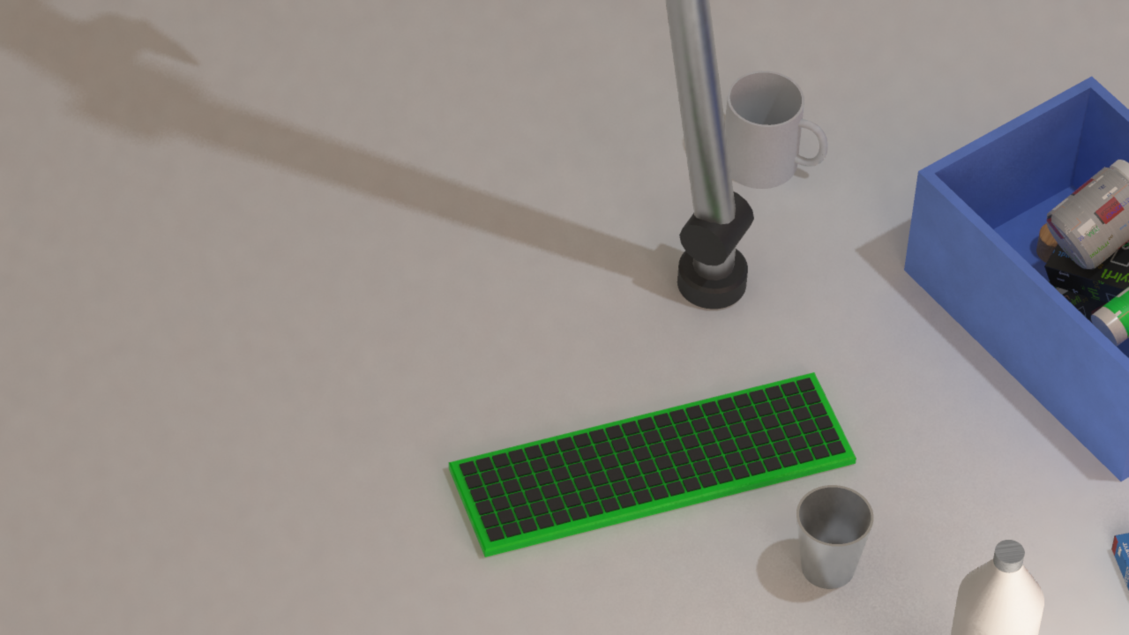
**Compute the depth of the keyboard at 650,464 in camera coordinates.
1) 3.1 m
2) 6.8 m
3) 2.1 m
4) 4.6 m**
4

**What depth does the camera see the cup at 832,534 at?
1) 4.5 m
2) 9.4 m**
1

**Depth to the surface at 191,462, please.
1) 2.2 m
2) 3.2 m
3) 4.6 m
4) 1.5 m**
3

